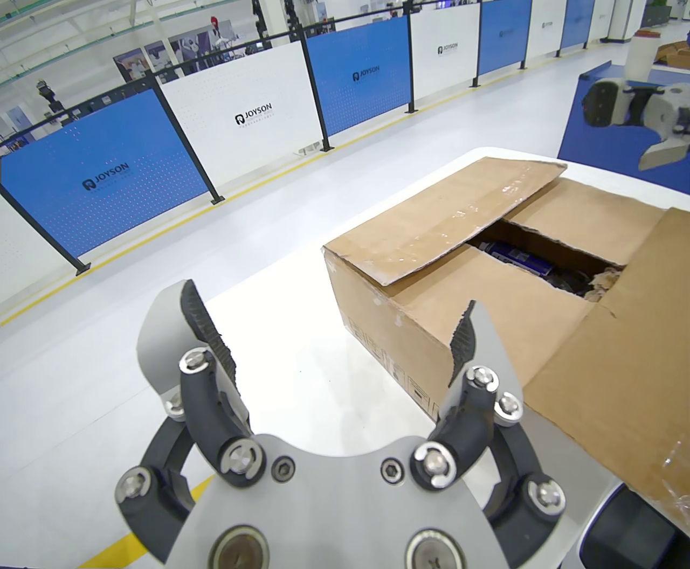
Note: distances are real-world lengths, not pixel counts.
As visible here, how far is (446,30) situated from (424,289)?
4.581 metres

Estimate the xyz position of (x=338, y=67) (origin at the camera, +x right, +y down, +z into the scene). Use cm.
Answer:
(3.9, -240.3, 266.7)

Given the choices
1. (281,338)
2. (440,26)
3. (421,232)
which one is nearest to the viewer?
(421,232)

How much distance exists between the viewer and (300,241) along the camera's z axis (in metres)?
1.847

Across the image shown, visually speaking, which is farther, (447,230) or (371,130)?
(371,130)

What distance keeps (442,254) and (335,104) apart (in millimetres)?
3340

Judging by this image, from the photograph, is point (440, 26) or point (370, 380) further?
point (440, 26)

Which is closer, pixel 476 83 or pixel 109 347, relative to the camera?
pixel 109 347

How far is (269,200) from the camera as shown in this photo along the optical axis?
2.441 meters

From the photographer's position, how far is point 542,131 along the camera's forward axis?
89.75 inches

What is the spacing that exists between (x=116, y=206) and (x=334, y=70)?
2.568 meters

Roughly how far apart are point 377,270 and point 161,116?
9.223 feet

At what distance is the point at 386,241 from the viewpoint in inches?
11.24

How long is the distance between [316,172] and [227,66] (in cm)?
118.7

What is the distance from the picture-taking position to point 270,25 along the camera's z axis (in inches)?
95.17

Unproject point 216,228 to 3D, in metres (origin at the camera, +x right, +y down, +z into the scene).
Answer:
(-1.047, -0.557, 2.276)

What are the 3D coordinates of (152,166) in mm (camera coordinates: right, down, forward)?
(-1644, -1127, 2249)

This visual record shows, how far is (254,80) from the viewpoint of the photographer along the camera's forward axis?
2332 mm

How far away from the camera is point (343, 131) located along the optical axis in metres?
3.132

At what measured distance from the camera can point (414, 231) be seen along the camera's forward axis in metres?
0.288

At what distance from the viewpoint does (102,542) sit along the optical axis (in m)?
0.809

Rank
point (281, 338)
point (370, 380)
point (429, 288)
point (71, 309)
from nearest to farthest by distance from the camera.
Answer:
1. point (429, 288)
2. point (370, 380)
3. point (281, 338)
4. point (71, 309)

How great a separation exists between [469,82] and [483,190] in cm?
499.1
